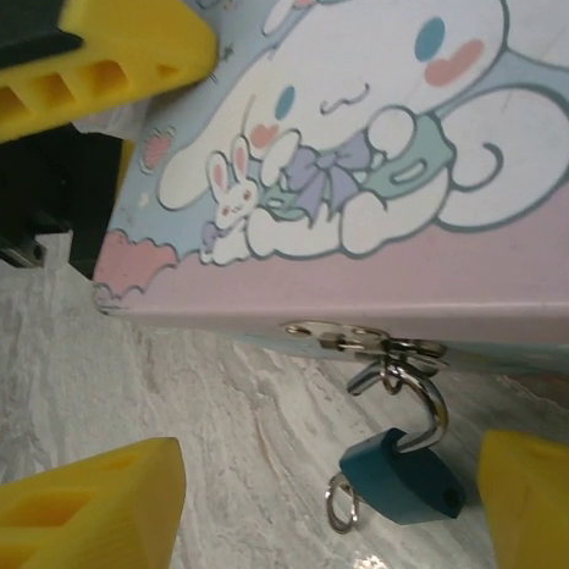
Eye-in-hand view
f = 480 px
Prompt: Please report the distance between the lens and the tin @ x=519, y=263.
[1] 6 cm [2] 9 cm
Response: 1

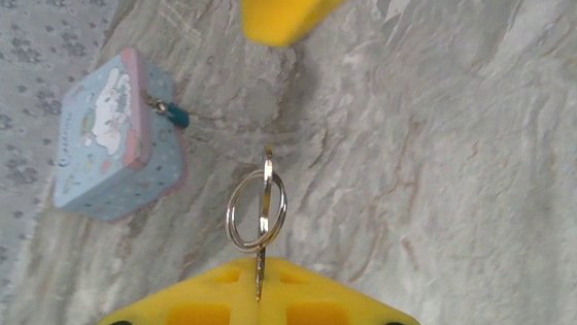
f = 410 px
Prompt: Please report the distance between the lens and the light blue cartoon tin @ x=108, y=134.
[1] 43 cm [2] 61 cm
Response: 1

